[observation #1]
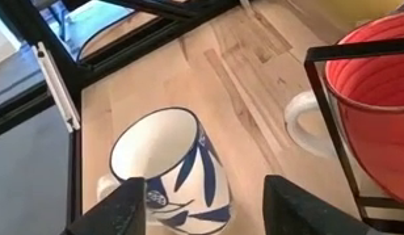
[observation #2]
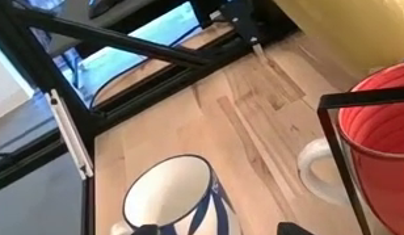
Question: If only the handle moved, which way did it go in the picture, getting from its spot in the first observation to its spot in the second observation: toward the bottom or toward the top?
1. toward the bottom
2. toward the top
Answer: 1.

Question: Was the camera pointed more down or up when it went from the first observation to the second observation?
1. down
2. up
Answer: 2.

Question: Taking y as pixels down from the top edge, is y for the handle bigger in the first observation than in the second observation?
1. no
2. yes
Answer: 1.

